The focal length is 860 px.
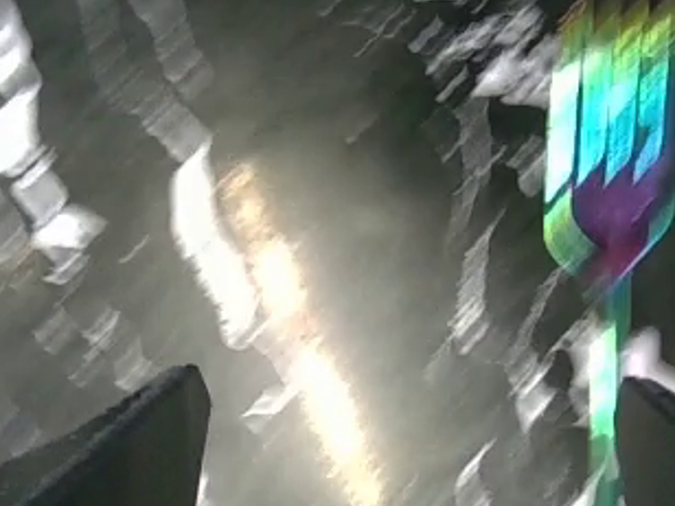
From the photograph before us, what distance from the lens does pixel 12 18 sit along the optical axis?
205mm

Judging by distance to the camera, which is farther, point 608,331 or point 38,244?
point 38,244

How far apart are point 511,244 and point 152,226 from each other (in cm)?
8.8

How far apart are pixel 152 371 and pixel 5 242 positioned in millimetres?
49

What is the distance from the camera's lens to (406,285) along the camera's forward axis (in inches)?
8.10

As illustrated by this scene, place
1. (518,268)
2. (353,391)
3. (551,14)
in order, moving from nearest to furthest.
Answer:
(551,14) < (518,268) < (353,391)

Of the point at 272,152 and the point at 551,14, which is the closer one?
the point at 551,14

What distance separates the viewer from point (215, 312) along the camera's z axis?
0.722 feet

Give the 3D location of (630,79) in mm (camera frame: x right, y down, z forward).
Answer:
(62, -36, 177)

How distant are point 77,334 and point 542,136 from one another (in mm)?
131

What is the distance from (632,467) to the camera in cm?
13.5

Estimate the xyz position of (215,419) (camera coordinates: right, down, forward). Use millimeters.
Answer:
(-32, 45, 232)

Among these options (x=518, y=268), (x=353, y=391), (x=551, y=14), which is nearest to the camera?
(x=551, y=14)

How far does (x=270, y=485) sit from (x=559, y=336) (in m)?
0.091

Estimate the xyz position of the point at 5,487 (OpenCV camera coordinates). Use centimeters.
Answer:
(-3.6, 2.6, 9.7)

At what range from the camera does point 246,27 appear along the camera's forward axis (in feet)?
0.632

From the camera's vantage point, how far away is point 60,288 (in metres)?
0.228

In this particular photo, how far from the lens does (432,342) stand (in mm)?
209

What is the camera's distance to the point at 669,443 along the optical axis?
114 mm

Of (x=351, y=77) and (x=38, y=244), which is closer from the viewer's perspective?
(x=351, y=77)

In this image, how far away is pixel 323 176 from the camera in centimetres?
20.1

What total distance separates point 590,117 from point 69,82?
120 millimetres
